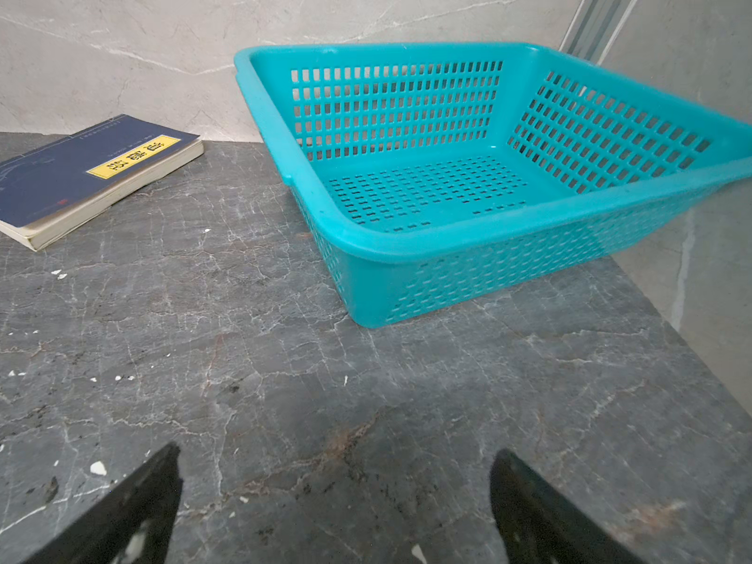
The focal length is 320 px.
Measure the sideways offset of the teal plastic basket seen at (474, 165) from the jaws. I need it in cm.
Right 17.1 centimeters.

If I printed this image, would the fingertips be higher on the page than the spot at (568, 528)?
Yes.

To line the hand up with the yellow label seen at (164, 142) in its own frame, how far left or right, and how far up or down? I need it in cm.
Left 18.4 centimeters; up 6.0 centimeters.

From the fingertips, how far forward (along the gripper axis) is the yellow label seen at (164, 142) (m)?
0.311 meters.

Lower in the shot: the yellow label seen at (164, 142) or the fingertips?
The fingertips.

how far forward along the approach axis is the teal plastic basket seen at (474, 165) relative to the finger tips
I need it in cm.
34.0 centimeters.

